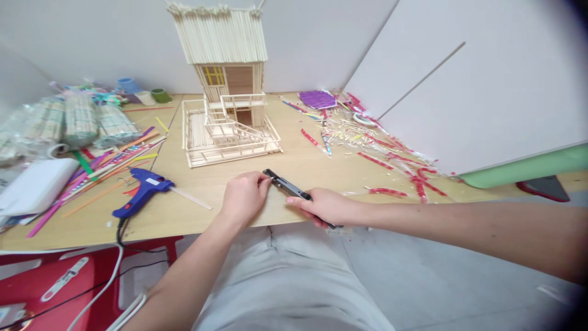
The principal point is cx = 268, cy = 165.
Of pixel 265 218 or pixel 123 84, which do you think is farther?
pixel 123 84

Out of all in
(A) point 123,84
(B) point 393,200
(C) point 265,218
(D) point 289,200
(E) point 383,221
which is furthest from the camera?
(A) point 123,84

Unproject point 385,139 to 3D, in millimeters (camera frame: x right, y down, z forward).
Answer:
(366, -107, 450)

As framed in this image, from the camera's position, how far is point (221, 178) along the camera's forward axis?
33.3cm

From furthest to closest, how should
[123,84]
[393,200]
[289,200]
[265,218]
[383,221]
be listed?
[123,84] > [393,200] > [265,218] > [289,200] > [383,221]

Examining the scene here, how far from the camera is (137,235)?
251mm

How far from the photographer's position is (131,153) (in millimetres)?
352

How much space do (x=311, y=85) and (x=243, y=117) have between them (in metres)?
0.389

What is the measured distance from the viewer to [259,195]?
24.7cm

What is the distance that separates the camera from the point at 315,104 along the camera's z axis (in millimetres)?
539

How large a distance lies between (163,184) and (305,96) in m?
0.628

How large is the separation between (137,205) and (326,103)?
67.9 cm

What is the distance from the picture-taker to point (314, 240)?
14.14 inches

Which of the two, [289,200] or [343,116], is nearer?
[289,200]

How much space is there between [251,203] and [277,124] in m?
0.347

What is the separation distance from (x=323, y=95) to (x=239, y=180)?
0.591 meters

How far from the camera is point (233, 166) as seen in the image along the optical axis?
35.9 centimetres

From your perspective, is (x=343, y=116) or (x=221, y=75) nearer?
(x=221, y=75)

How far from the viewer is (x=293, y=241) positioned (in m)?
0.370

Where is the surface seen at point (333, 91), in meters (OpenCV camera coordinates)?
(0.271, -0.404, 0.595)

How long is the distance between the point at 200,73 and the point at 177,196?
1.083ft

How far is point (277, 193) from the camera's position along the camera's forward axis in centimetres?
31.8

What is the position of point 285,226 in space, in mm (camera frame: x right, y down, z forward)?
(50, 240, 422)
